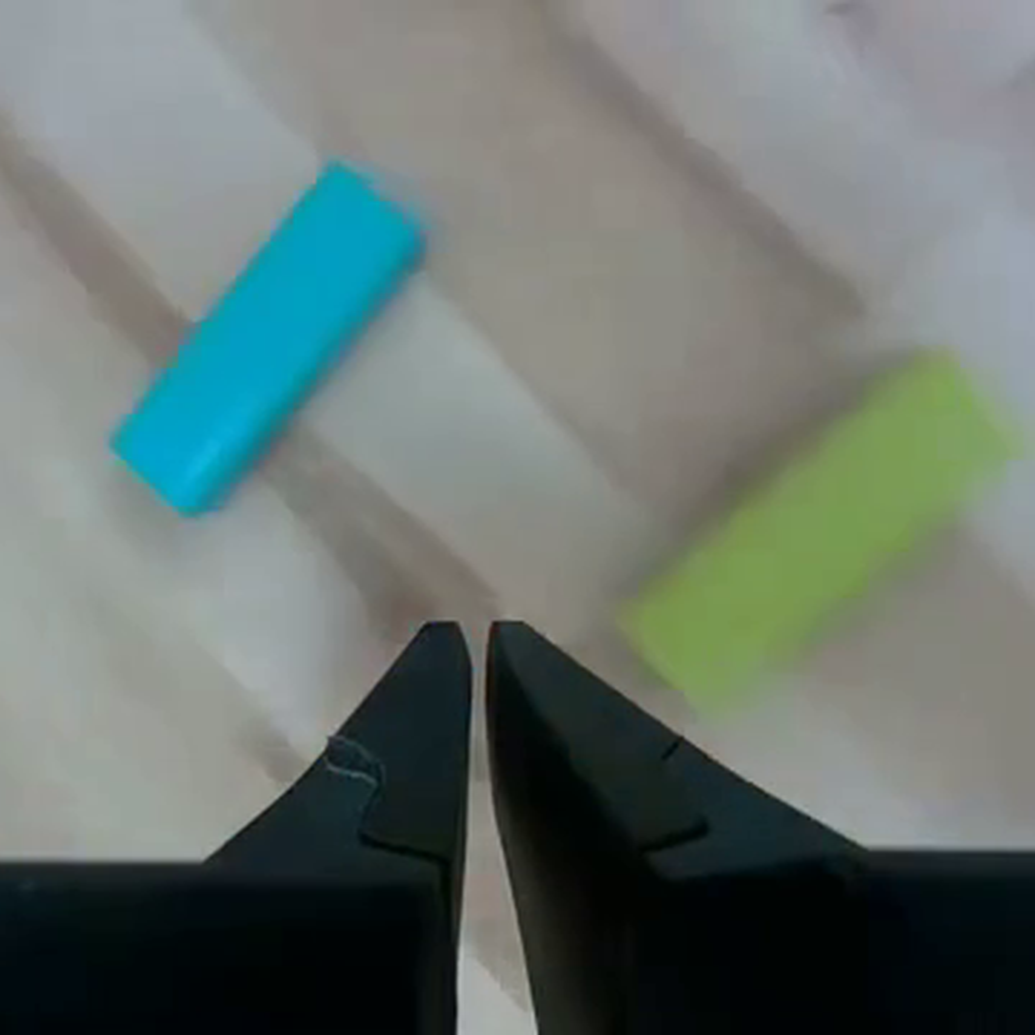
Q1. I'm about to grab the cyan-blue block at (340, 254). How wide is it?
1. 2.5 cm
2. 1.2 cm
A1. 1. 2.5 cm

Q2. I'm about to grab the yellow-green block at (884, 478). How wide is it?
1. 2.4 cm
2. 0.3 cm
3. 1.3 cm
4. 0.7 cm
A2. 1. 2.4 cm

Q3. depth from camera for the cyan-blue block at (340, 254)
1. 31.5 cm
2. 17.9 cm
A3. 2. 17.9 cm

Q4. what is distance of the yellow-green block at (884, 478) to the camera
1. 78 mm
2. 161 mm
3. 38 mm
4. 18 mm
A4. 2. 161 mm

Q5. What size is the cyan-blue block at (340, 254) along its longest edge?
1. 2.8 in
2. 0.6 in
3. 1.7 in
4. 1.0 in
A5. 1. 2.8 in

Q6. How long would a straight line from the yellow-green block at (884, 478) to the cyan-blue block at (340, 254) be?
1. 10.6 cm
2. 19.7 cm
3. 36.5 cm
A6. 1. 10.6 cm

